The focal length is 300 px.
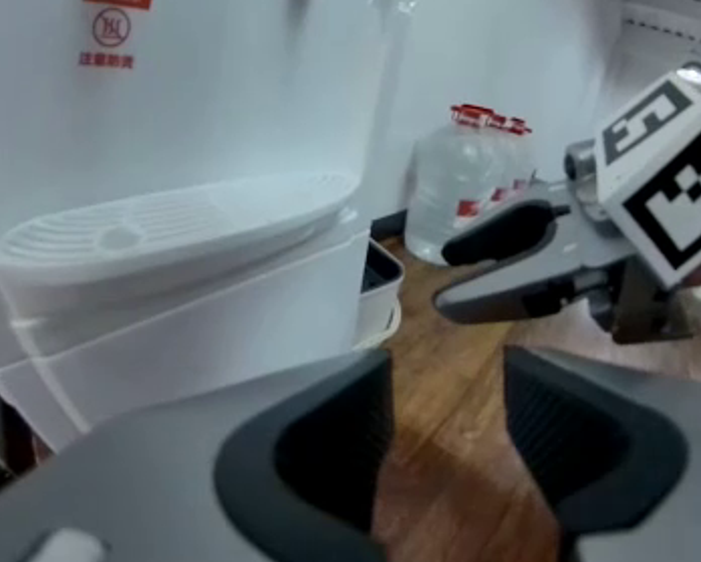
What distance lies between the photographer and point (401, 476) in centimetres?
45.3

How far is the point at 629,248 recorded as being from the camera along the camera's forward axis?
0.105 meters

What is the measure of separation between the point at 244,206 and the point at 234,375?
156mm

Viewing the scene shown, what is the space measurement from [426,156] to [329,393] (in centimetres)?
85.9

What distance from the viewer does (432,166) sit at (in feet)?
2.654

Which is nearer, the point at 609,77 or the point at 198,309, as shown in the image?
the point at 198,309

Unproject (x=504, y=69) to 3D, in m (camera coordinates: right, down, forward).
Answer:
(0.637, -0.900, 0.968)

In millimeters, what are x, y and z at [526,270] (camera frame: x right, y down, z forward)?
(96, -2, 150)

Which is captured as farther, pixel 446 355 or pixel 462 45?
pixel 462 45

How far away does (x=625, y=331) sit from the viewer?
14.8 centimetres

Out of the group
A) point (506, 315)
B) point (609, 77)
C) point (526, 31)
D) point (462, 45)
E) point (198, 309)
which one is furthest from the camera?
point (609, 77)

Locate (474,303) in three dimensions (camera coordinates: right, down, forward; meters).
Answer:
(0.071, 0.015, 0.169)

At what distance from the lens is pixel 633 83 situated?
2.154 m

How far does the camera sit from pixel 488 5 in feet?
2.305

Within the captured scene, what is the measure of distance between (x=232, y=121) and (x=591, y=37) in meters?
3.053

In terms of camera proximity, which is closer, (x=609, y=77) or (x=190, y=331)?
(x=190, y=331)

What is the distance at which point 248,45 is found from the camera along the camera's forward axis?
0.481ft

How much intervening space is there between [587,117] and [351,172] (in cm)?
382.5

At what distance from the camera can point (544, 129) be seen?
5.321 ft

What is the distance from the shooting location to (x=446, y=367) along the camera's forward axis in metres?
0.619

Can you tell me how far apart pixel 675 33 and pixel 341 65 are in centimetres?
505.7

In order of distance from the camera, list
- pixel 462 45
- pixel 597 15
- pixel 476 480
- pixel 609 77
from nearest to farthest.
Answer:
pixel 476 480
pixel 462 45
pixel 597 15
pixel 609 77

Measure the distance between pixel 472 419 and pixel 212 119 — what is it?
1.920 ft
